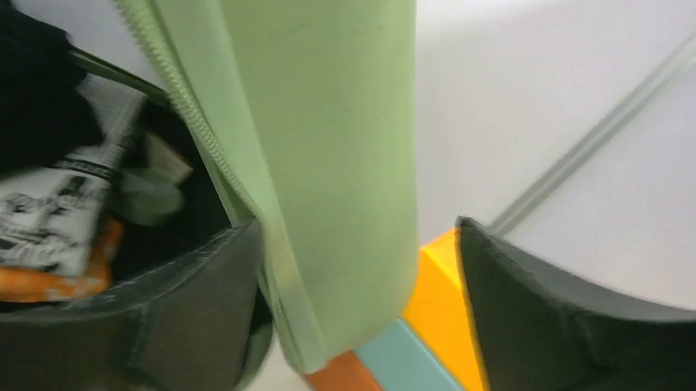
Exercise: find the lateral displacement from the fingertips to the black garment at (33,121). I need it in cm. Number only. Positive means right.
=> -27.1
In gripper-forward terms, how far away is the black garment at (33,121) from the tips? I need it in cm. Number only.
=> 16.5
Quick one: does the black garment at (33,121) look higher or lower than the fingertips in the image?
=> higher
